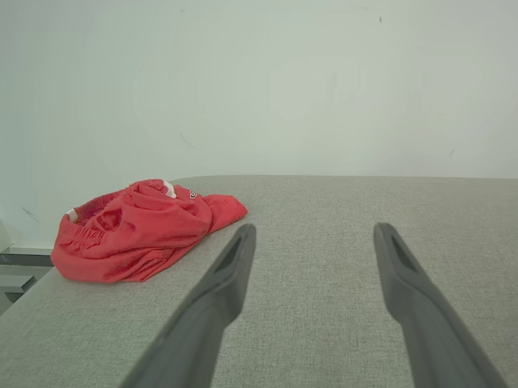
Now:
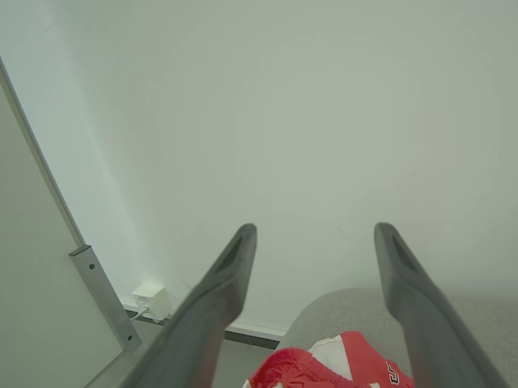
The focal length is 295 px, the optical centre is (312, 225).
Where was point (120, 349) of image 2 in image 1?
out of view
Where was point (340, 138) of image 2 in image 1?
[173, 45]
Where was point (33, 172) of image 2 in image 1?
out of view
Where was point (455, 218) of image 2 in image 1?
[272, 120]
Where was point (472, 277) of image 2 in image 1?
[289, 171]
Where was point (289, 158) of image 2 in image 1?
[127, 62]
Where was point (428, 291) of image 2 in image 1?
on the gripper
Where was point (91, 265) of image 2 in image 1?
out of view
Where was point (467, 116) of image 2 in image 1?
[272, 33]
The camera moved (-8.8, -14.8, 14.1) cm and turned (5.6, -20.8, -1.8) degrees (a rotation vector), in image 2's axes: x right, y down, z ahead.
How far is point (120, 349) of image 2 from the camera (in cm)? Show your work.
Same point in image 1: out of view, so can't triangulate
Depth by eye ≈ 75.1 cm
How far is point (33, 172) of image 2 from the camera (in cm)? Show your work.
Same point in image 1: out of view, so can't triangulate
Depth by eye ≈ 57.3 cm
